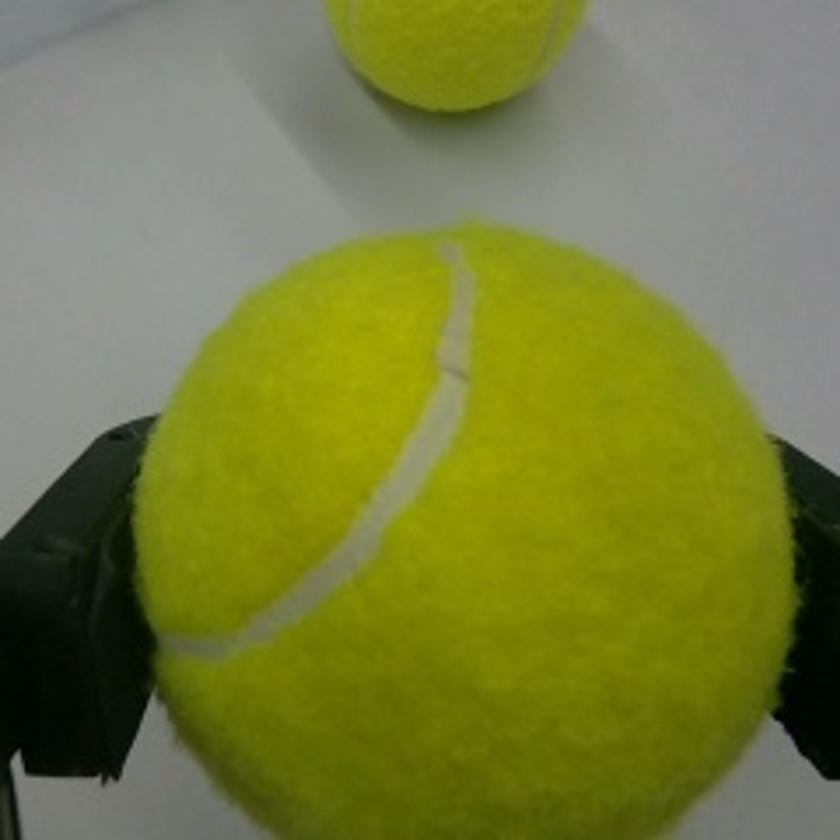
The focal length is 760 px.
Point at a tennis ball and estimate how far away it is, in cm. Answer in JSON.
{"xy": [460, 502], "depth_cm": 5.5}
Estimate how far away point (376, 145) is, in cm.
20.5
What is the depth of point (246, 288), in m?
0.188
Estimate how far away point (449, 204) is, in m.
0.198
